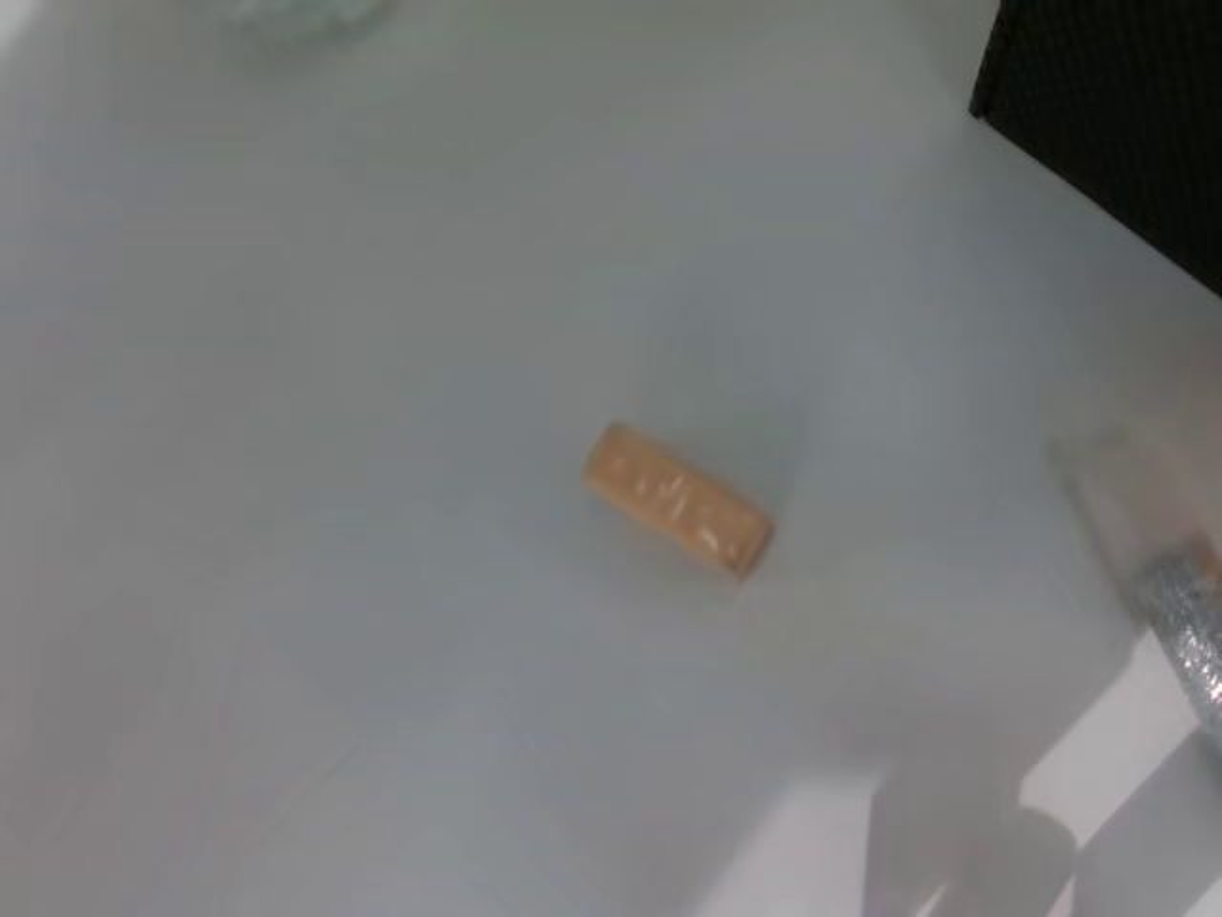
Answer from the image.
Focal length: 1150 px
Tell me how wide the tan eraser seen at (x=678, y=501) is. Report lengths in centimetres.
About 1.2 cm.
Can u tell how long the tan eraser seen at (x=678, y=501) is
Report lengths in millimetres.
About 33 mm.
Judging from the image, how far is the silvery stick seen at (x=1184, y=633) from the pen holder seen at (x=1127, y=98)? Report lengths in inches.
About 3.4 in apart.
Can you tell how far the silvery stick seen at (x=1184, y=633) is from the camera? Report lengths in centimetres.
Maybe 19.1 cm.
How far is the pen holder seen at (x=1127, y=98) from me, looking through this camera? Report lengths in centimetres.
The camera is 17.5 cm from the pen holder seen at (x=1127, y=98).
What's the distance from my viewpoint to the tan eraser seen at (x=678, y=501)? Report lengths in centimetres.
Around 19.4 cm.
